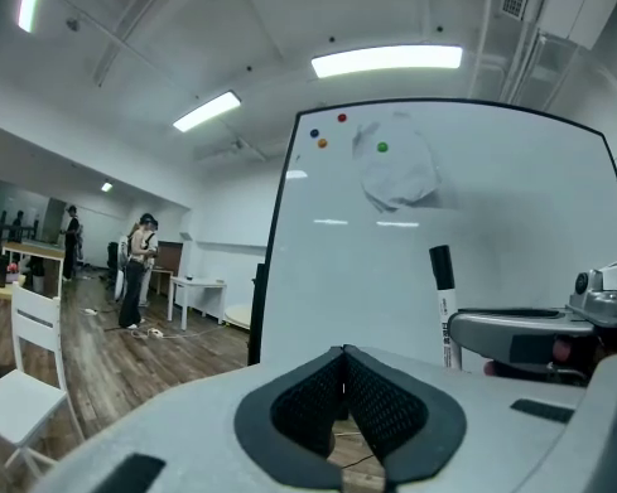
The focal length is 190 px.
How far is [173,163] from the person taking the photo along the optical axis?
3.24m

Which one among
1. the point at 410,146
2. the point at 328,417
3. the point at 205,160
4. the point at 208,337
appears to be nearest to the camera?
the point at 328,417

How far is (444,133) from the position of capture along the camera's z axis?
1.374ft

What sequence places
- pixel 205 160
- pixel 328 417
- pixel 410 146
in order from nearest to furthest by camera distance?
pixel 328 417, pixel 410 146, pixel 205 160

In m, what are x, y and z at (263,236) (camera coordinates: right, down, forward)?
(-0.731, -0.163, 3.066)

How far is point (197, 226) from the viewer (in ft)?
12.58

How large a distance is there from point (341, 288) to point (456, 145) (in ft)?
1.68

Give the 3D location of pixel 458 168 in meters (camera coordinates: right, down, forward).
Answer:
(0.387, -0.212, 0.390)

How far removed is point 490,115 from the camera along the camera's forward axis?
0.36 m

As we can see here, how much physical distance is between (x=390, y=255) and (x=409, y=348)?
232 mm

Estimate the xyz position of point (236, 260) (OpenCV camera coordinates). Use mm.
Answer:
(-1246, 235, 3254)

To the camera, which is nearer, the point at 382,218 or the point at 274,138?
the point at 382,218

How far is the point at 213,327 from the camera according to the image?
3034mm

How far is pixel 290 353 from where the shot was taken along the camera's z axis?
507 mm

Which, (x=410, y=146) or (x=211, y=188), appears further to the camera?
(x=211, y=188)

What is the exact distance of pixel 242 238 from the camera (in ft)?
10.62

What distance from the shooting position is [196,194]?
3.85 m

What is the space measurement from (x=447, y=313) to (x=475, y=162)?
0.49 metres

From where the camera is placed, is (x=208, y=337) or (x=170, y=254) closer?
(x=208, y=337)

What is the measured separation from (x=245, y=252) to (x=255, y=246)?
0.25 metres

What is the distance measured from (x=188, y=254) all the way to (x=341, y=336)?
14.130ft

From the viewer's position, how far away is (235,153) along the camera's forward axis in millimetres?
3315

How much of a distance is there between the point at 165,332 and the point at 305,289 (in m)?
3.11
